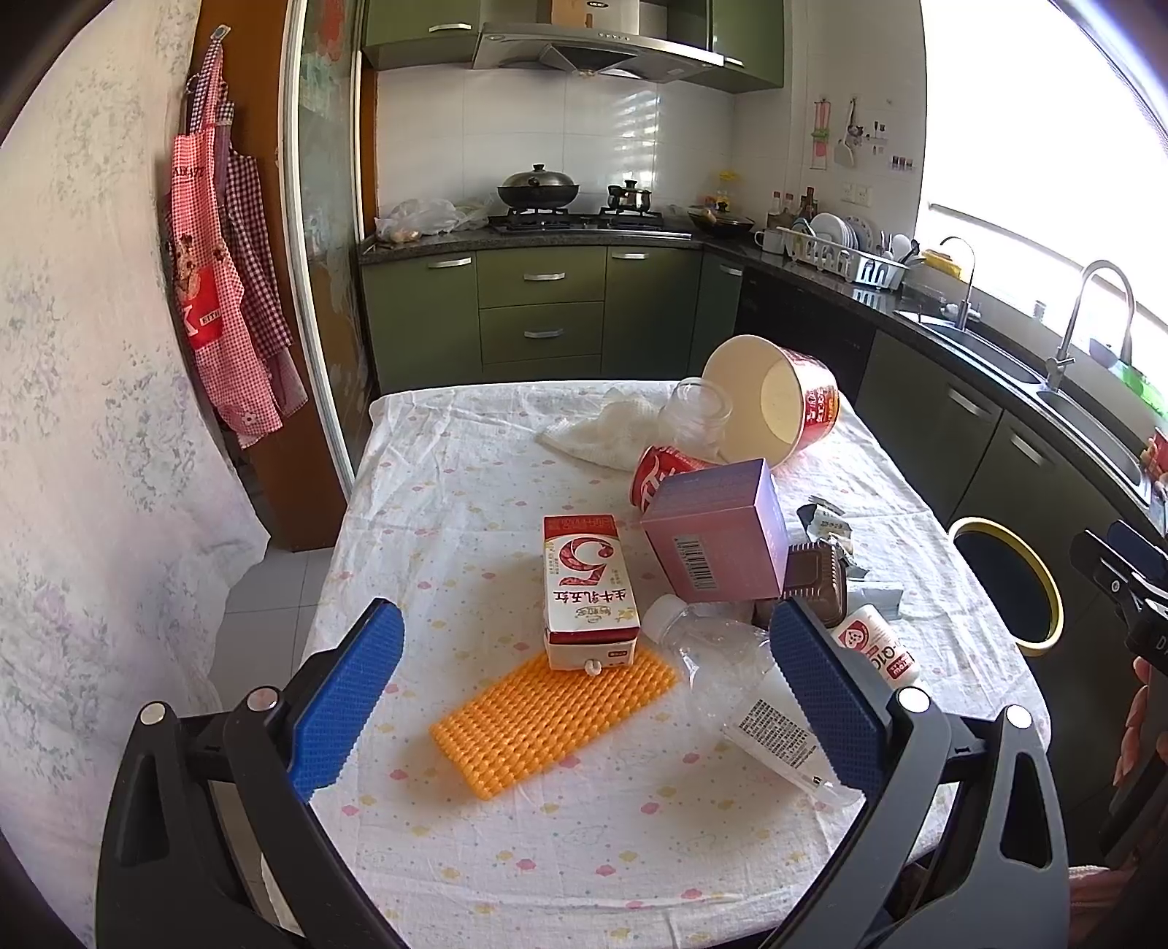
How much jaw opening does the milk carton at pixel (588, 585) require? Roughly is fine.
~5 centimetres.
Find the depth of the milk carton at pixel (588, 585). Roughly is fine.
~27 centimetres.
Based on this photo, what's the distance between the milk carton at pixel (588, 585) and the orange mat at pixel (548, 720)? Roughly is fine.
~9 centimetres.
